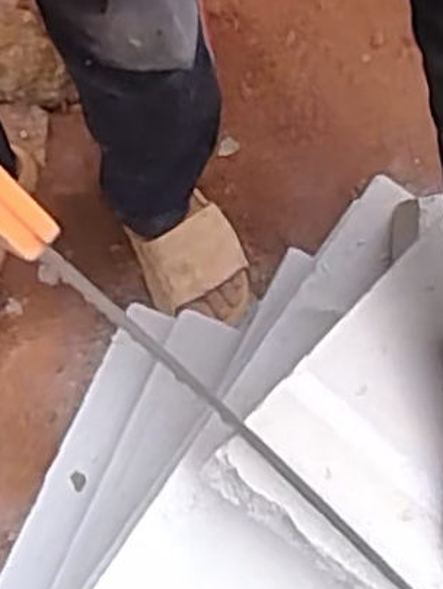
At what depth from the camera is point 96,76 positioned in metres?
0.832

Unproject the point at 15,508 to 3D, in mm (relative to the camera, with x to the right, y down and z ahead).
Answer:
(-257, 267, 1138)

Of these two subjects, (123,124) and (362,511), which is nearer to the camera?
(362,511)

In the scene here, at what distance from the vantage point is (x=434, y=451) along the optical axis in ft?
1.545

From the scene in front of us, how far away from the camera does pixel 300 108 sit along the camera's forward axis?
46.66 inches

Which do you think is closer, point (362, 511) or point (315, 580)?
point (362, 511)

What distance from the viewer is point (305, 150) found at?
1.182 meters

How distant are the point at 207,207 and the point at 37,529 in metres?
0.470

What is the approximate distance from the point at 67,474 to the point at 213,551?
0.351 m

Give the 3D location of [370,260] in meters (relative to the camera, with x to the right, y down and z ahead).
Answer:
(0.106, -0.024, 0.646)

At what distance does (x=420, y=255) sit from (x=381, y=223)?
16.2 cm

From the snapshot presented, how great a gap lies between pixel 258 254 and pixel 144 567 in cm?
65.3

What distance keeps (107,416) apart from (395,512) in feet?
1.611

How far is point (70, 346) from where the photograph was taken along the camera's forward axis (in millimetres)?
1176

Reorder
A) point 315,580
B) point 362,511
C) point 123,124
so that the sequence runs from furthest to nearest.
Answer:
1. point 123,124
2. point 315,580
3. point 362,511

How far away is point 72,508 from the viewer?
0.887 m

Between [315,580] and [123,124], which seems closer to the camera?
[315,580]

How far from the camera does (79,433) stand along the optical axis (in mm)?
926

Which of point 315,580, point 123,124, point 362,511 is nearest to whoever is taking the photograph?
point 362,511

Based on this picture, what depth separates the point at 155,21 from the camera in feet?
2.402

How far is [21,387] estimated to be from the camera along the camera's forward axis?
1.177m

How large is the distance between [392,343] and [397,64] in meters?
0.735

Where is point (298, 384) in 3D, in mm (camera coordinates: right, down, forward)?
(40, 46, 470)
